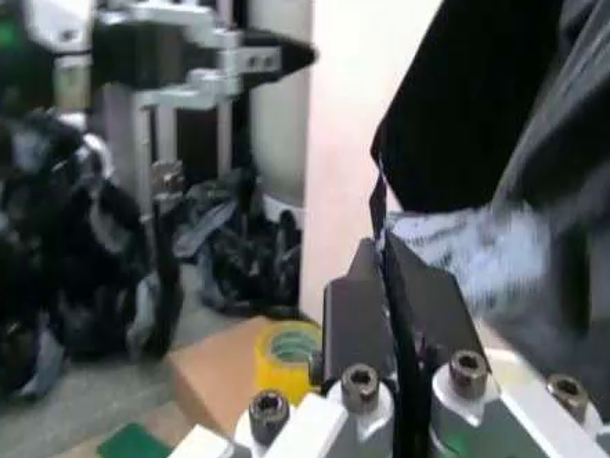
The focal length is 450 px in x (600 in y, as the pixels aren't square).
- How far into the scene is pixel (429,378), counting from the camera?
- 9 cm
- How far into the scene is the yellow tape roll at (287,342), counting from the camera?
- 72 cm
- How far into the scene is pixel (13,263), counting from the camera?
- 74 cm
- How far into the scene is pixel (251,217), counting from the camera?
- 120 cm
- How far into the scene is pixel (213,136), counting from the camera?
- 120 cm
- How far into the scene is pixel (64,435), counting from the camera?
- 66 cm
